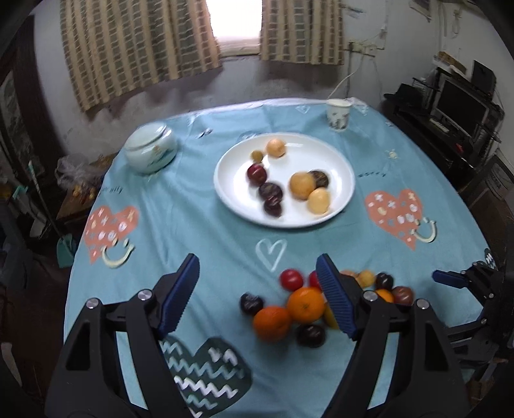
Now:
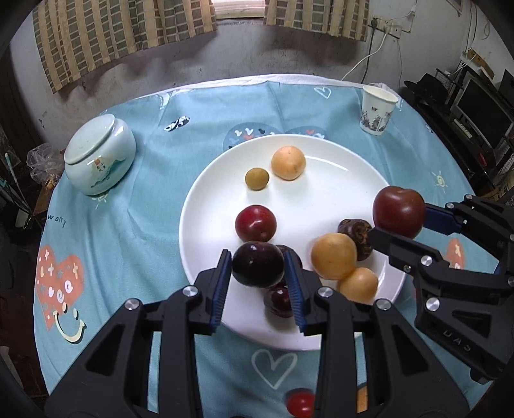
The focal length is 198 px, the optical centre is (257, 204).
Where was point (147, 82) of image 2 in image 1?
[166, 109]
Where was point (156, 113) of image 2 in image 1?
[186, 128]
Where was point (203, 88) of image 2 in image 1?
[218, 111]
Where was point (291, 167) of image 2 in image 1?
[276, 149]
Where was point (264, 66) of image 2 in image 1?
[262, 94]
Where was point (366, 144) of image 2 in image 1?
[330, 138]
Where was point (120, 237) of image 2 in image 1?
[171, 191]
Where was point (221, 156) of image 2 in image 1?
[236, 145]
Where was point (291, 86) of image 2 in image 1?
[280, 107]
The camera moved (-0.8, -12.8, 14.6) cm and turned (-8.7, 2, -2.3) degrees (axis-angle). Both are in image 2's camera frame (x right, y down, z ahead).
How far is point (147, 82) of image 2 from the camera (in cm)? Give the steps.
Match in image 1: (166, 109)
Lens distortion: too large to triangulate
Depth: about 70.9 cm
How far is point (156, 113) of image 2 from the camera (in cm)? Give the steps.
Match in image 1: (186, 128)
Lens distortion: too large to triangulate
Depth: about 34.3 cm
